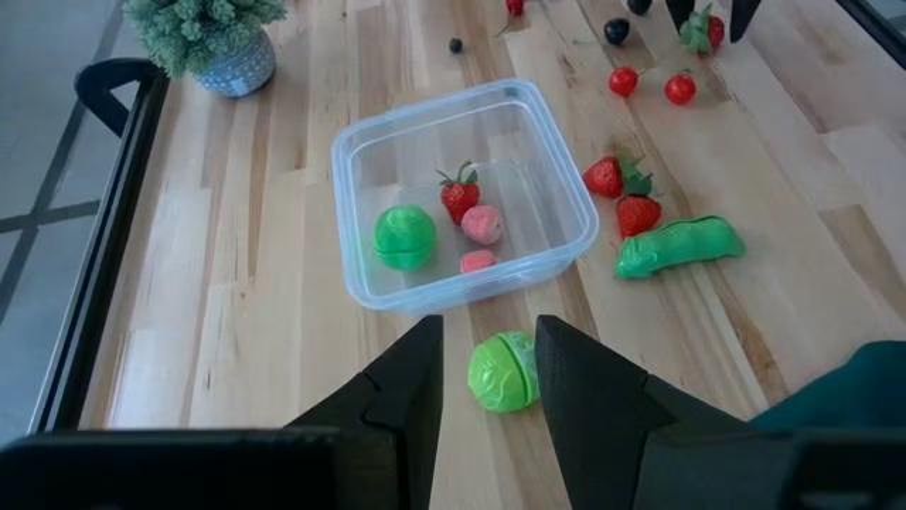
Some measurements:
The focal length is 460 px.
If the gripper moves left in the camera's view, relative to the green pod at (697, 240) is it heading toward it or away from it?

away from it

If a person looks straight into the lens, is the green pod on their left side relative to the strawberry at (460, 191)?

yes

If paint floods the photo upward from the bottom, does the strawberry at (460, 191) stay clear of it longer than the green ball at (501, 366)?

yes

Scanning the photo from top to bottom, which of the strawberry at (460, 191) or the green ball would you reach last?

the green ball

